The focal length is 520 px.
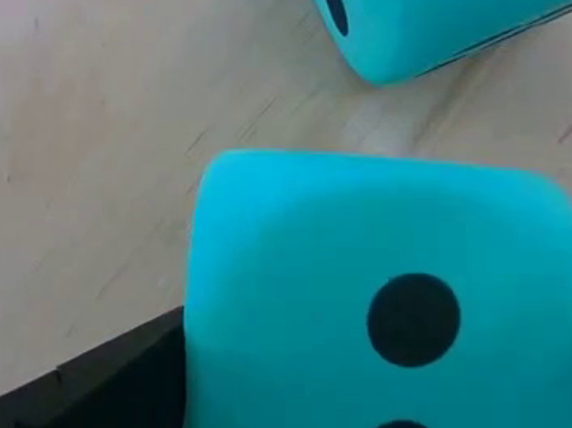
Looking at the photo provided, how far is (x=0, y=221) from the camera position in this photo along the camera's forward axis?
0.538ft

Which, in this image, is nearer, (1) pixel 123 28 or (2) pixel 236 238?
(2) pixel 236 238

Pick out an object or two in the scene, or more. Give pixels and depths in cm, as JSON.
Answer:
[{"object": "teal die", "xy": [385, 325], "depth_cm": 8.8}]

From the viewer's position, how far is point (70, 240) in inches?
6.52

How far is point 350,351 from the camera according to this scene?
89 mm

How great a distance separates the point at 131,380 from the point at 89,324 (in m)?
0.10

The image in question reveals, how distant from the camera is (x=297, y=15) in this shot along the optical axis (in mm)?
161

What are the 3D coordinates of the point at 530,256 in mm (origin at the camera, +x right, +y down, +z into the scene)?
(43, 8, 88)

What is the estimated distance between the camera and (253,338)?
8.8cm

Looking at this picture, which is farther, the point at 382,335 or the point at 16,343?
the point at 16,343

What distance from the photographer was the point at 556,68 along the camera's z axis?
166mm

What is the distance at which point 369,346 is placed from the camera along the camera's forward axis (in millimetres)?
89

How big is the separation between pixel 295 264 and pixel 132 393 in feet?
0.10

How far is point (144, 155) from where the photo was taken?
164mm

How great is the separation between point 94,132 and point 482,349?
0.416 feet

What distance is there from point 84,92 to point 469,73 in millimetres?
119

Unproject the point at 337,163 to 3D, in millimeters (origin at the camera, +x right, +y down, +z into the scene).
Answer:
(9, -9, 90)
